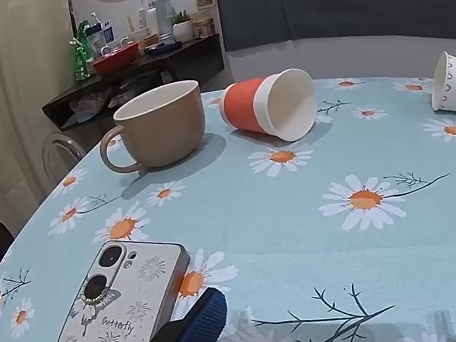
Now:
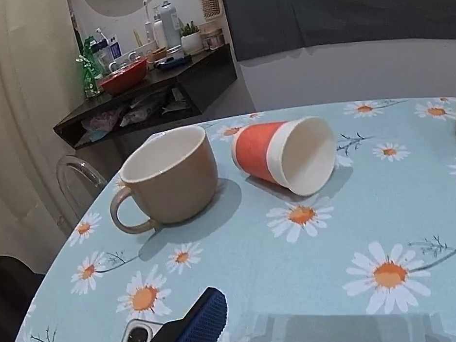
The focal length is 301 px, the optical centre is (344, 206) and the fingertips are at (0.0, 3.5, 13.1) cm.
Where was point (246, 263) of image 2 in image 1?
[226, 194]
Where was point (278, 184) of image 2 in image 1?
[262, 131]
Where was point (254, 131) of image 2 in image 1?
[241, 85]
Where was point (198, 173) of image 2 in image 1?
[187, 121]
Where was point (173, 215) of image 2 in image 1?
[159, 158]
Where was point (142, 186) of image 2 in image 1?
[134, 125]
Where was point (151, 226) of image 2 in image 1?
[137, 168]
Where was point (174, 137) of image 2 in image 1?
[167, 89]
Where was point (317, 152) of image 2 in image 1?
[300, 105]
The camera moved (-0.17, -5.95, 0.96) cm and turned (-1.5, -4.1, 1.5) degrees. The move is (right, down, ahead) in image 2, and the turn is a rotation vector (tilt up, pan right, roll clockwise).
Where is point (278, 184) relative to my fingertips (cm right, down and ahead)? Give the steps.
In image 1: (262, 131)
Lens distortion: small
Corrected for the turn = (262, 131) rotated by (1.5, 4.1, -1.5) degrees = (282, 126)
Parallax in y = 126 - 184 = -58 px
Pixels from centre = 126 - 206 = -80 px
Depth = (focal length * move down - pixels from centre * move ahead) / parallax = (301 * (-5.95) - (-80) * 0.96) / (-58) = (-1790.95 - (-76.8)) / (-58) = -1714.15 / (-58) = 29.6 cm
Right of the camera = (x - centre x) * depth / focal length = (278 - 344) * 29.6 / 301 = -6.5 cm
Down from the camera = (y - centre y) * depth / focal length = (184 - 206) * 29.6 / 301 = -2.2 cm
Offset = (right, down, depth) - fingertips = (-6.5, -2.2, 29.6) - (0.0, 3.5, 13.1) = (-6.5, -5.7, 16.5) cm
Between the fingers? no
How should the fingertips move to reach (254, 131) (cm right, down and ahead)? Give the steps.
In image 1: (241, 85)
Lens distortion: too large to triangulate
Depth by eye: about 27.6 cm
Right of the camera: about -8.8 cm
Down from the camera: about -7.3 cm
Offset = (right, down, depth) - fingertips = (-8.8, -7.3, 27.6) - (0.0, 3.5, 13.1) = (-8.8, -10.8, 14.5) cm
Between the fingers? no
